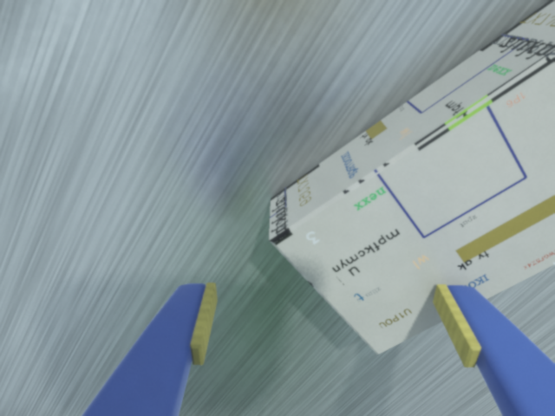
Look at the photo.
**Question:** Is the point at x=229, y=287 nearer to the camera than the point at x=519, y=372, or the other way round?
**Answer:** point at x=519, y=372

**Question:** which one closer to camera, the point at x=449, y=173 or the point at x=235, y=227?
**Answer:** point at x=449, y=173

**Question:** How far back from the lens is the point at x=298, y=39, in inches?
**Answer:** 3.5

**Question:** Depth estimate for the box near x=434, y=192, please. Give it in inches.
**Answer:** 3.2

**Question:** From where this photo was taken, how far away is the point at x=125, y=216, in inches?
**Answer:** 4.4

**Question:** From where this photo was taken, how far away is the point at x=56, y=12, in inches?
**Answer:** 3.4

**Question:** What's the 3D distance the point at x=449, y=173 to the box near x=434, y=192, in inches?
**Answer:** 0.2

